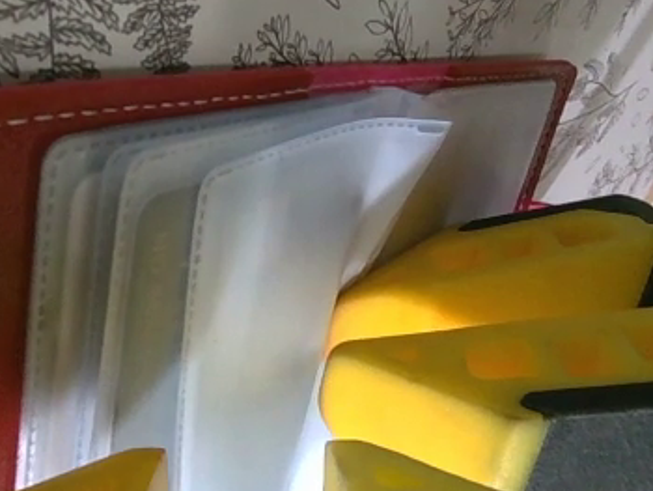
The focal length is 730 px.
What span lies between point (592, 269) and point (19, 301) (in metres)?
0.104

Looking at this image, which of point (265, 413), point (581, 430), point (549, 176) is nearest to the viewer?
point (581, 430)

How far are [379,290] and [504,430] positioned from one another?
4.5 cm

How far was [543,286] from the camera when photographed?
0.143 meters

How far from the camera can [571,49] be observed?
7.69 inches

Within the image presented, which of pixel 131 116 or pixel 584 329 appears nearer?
pixel 131 116

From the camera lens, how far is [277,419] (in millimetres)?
138

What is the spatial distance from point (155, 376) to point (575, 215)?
96mm

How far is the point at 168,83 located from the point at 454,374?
0.203ft

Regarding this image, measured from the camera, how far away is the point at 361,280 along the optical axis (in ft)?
0.481

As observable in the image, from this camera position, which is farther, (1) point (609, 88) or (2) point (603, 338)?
(1) point (609, 88)

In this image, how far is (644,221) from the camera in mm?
151

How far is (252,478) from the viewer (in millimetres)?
140

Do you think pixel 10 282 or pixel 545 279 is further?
pixel 545 279

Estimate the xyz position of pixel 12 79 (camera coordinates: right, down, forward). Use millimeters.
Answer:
(-33, -18, 73)

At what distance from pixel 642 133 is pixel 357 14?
211 millimetres

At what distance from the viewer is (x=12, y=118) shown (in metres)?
0.071

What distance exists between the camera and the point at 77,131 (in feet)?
0.256

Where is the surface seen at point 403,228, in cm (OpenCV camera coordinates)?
(1.6, -0.4, 15.3)

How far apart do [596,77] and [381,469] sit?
0.171 meters

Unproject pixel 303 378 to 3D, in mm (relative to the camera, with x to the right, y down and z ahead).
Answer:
(-5, 25, 140)

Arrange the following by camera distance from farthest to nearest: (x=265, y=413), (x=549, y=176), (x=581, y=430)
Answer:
(x=549, y=176), (x=265, y=413), (x=581, y=430)

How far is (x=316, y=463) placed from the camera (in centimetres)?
16.6
